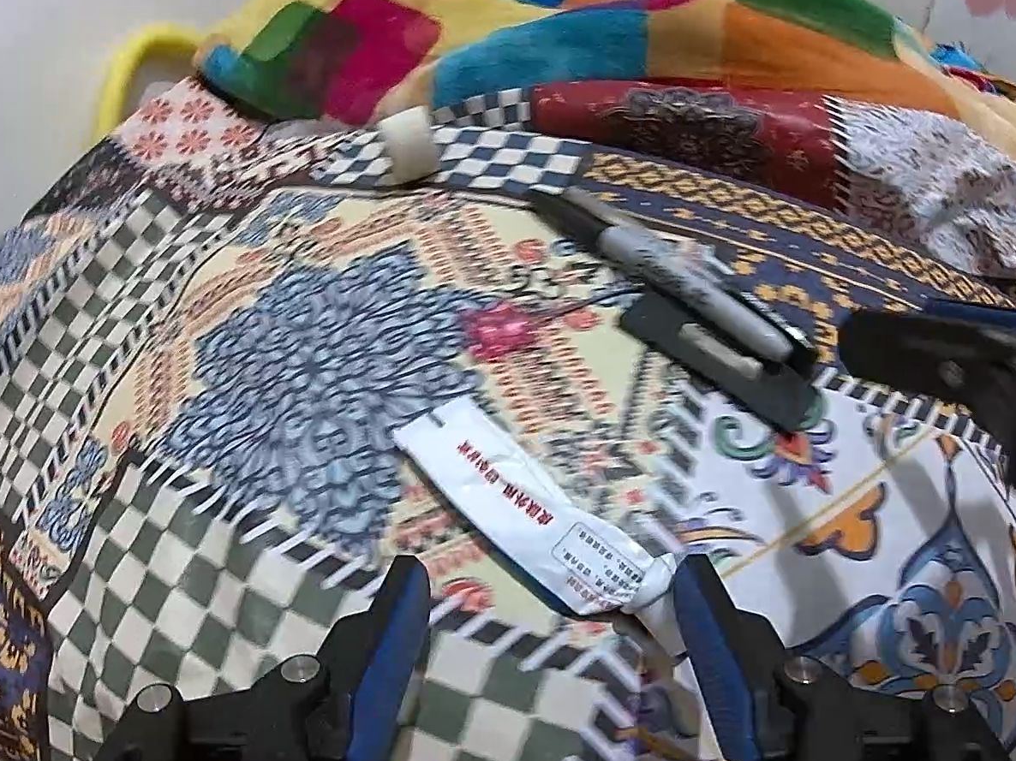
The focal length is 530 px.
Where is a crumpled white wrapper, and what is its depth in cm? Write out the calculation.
Pixel: (527, 513)
Edges: (519, 567), (571, 499)
Size in pixels = √((571 − 519)² + (567 − 499)²) = 86 px
Physical size ≈ 2.4 cm
Distance from the camera = focal length × physical size ÷ size in pixels = 530 × 2.4 ÷ 86 = 14.8 cm
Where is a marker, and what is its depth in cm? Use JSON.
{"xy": [690, 276], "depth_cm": 18.4}
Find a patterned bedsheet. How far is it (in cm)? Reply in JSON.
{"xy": [210, 568], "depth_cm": 13.5}
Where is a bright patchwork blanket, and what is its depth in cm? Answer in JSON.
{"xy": [552, 28], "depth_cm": 30.0}
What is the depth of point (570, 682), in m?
0.124
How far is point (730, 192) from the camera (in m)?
0.232
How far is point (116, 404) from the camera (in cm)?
17.1
